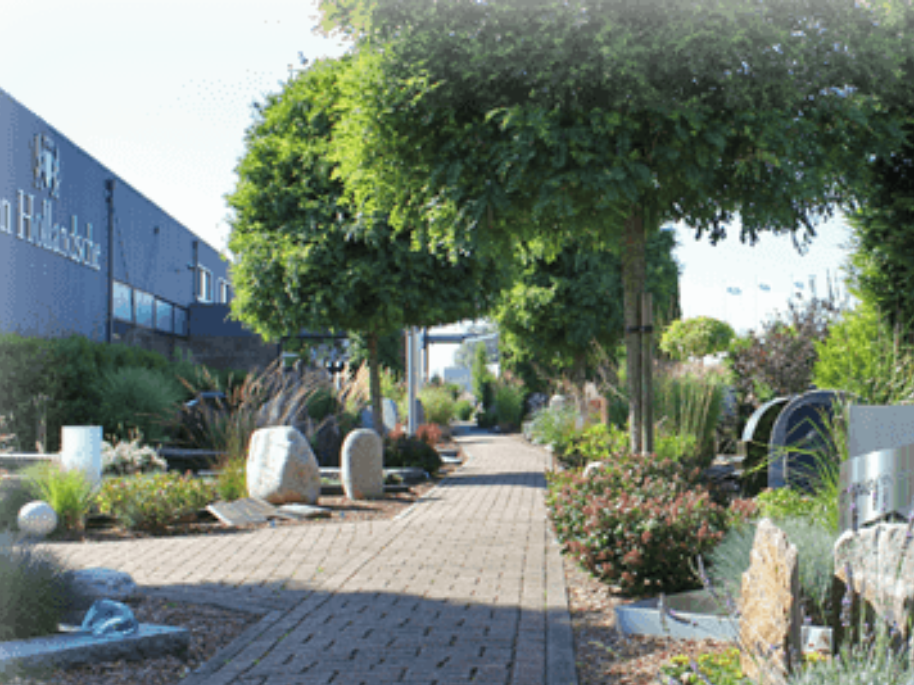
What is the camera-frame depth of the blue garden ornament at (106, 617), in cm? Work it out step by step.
Edge pixels: (80, 627), (138, 622)
Physical size across the line of sight ≈ 30.2 cm
Apparent size = √((138 − 80)² + (627 − 622)²) = 58 px
Focal length ≈ 870 px
Distance from the camera = focal length × physical size / apparent size = 870 × 30.2 / 58 = 453.0 cm
